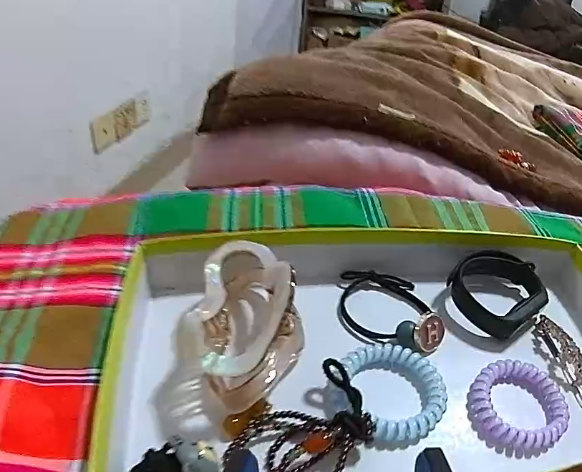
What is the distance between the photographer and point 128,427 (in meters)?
0.176

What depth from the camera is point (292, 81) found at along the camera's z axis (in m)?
0.493

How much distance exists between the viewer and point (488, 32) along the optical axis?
1484mm

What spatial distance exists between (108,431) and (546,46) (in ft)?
7.563

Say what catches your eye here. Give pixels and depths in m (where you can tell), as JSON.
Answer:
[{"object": "shelf", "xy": [370, 6], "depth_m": 2.036}, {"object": "purple coil tie", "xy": [517, 402]}, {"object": "rhinestone clip", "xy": [560, 352], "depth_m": 0.215}, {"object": "black wristband", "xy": [495, 299]}, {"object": "beaded band", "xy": [298, 456]}, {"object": "brown blanket", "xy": [413, 91], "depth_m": 0.526}]

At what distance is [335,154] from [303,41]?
2.016m

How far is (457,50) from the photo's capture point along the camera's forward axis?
0.878 metres

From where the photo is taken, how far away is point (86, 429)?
0.576 feet

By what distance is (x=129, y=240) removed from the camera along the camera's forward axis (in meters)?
0.286

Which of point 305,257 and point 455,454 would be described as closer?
point 455,454

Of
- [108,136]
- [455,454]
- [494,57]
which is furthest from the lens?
[108,136]

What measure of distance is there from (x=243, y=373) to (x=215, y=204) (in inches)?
6.91

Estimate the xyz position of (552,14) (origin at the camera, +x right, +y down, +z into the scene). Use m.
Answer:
(1.227, -1.218, 1.743)

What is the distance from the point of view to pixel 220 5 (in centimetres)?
143.7

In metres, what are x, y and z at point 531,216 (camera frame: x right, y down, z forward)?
(0.202, -0.026, 0.339)

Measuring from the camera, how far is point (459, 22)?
149.2 cm

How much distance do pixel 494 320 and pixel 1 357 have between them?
0.900 ft

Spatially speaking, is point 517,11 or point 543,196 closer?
point 543,196
